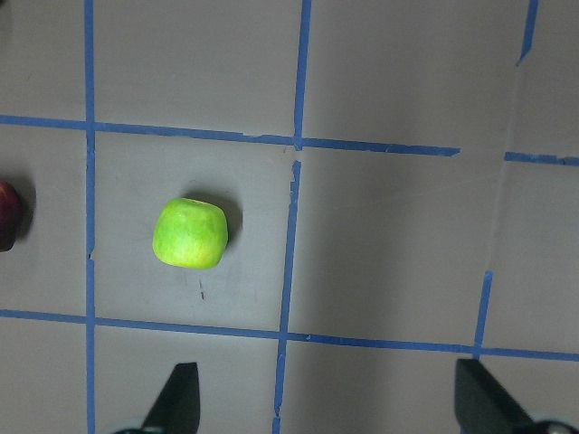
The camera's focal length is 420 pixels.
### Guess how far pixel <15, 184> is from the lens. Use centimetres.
About 49.9 cm from the camera.

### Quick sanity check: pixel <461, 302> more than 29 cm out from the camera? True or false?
True.

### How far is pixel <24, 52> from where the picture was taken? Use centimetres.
It's roughly 47.2 cm from the lens.

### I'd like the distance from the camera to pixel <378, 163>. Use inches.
19.1 in or so.

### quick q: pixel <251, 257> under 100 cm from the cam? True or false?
True.

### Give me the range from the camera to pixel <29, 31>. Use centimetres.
It's 46.8 cm away.

